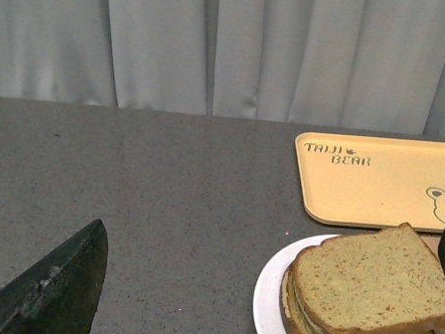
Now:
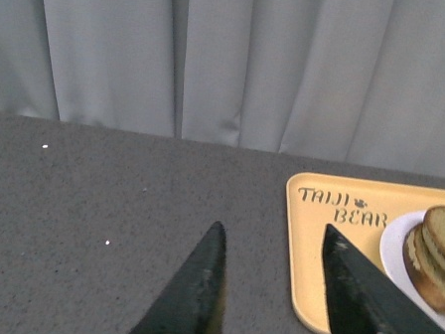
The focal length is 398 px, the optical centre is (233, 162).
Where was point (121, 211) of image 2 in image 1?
[178, 161]
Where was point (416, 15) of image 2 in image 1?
[381, 12]
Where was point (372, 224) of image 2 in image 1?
[360, 163]
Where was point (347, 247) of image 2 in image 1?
on the gripper
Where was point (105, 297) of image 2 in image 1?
[179, 208]
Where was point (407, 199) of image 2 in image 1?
[386, 148]
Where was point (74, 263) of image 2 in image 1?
[154, 191]
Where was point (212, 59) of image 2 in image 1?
[235, 52]
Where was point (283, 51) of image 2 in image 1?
[287, 43]
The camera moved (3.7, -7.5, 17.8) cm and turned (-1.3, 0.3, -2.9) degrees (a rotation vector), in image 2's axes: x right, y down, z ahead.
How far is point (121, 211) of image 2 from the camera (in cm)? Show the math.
Match in image 1: (178, 161)
Lens distortion: small
Without the rotation = (178, 161) rotated by (1.3, -0.3, 2.9) degrees = (176, 149)
Shift in y = 149 - 211 = -62 px
Pixels from centre = 149 - 162 = -13 px
Depth = (focal length × move down - pixels from centre × move ahead) / shift = (398 × (-7.5) - (-13) × 17.8) / (-62) = (-2985 - (-231.4)) / (-62) = -2753.6 / (-62) = 44.4 cm
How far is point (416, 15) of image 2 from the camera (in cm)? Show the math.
Match in image 1: (381, 12)
Lens distortion: small
Without the rotation = (381, 12) rotated by (1.3, -0.3, 2.9) degrees = (388, 10)
Shift in x = 388 - 416 = -28 px
Pixels from centre = 388 - 233 = 155 px
Depth = (focal length × move right - pixels from centre × move ahead) / shift = (398 × 3.7 - 155 × 17.8) / (-28) = (1472.6 - 2759) / (-28) = -1286.4 / (-28) = 45.9 cm
